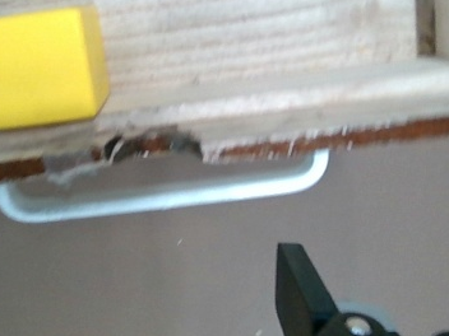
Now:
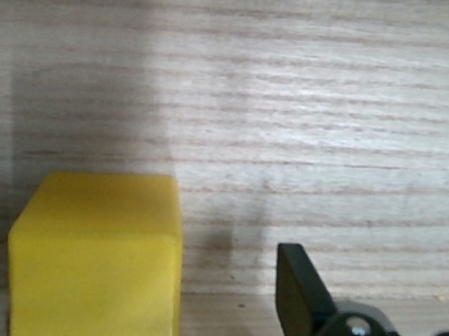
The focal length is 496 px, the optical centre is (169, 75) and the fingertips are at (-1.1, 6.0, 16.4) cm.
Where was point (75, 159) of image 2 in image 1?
[23, 5]
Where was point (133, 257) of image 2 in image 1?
[53, 27]
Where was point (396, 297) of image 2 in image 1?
[276, 74]
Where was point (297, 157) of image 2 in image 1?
out of view
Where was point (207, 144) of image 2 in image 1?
out of view
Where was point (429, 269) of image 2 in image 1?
[296, 47]
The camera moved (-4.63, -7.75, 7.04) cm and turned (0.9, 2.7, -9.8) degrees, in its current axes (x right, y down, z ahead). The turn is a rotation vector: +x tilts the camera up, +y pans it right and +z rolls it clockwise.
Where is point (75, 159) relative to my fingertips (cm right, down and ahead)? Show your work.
Same point in image 1: (23, 5)
Lens distortion: small
Without the rotation = (23, 5) rotated by (-0.9, -2.7, 9.8) degrees = (11, -14)
Disparity in y = -14 - 159 = -173 px
Pixels from centre = -14 - 75 = -89 px
Depth = (focal length * move down - pixels from centre * move ahead) / disparity = (496 * (-7.75) - (-89) * 7.04) / (-173) = (-3844 - (-626.56)) / (-173) = -3217.44 / (-173) = 18.6 cm
Right of the camera = (x - centre x) * depth / focal length = (75 - 169) * 18.6 / 496 = -3.5 cm
Down from the camera = (y - centre y) * depth / focal length = (159 - 75) * 18.6 / 496 = 3.2 cm
Offset = (right, down, depth) - fingertips = (-3.5, 3.2, 18.6) - (-1.1, 6.0, 16.4) = (-2.4, -2.8, 2.2) cm
Between the fingers? no
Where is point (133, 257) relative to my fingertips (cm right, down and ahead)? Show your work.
Same point in image 1: (53, 27)
Lens distortion: small
Without the rotation = (53, 27) rotated by (-0.9, -2.7, 9.8) degrees = (38, 13)
Disparity in y = 13 - 257 = -244 px
Pixels from centre = 13 - 75 = -62 px
Depth = (focal length * move down - pixels from centre * move ahead) / disparity = (496 * (-7.75) - (-62) * 7.04) / (-244) = (-3844 - (-436.48)) / (-244) = -3407.52 / (-244) = 14.0 cm
Right of the camera = (x - centre x) * depth / focal length = (133 - 169) * 14.0 / 496 = -1.0 cm
Down from the camera = (y - centre y) * depth / focal length = (257 - 75) * 14.0 / 496 = 5.1 cm
Offset = (right, down, depth) - fingertips = (-1.0, 5.1, 14.0) - (-1.1, 6.0, 16.4) = (0.1, -0.9, -2.4) cm
Between the fingers? maybe
